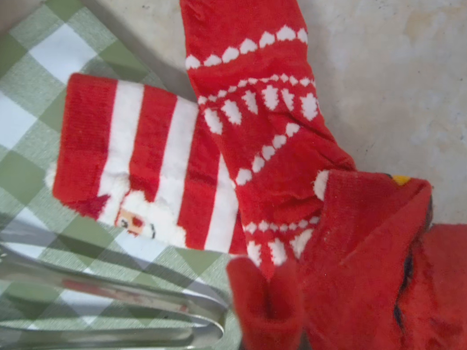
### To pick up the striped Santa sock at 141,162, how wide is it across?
90 millimeters.

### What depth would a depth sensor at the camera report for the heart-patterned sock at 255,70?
166 millimeters.

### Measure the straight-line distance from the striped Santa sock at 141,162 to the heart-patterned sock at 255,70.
78 millimeters.

